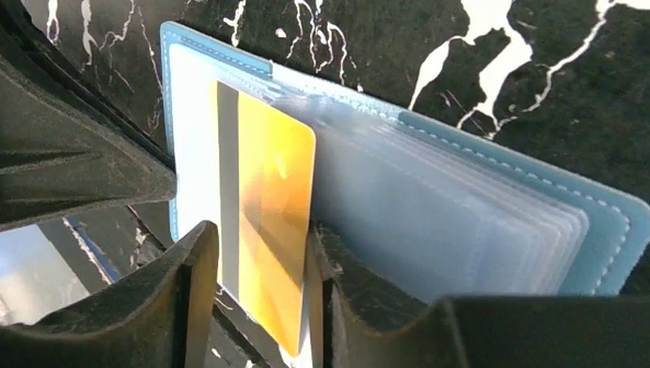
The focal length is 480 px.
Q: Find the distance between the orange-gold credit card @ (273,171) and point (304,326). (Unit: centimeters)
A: 5.6 cm
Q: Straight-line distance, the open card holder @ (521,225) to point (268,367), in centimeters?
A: 15.3 cm
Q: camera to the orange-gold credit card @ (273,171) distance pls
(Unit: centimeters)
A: 14.4 cm
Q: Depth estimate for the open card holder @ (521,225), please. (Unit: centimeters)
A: 10.6 cm
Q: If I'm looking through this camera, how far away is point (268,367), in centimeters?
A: 22.0 cm
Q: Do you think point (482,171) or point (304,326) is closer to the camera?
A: point (482,171)
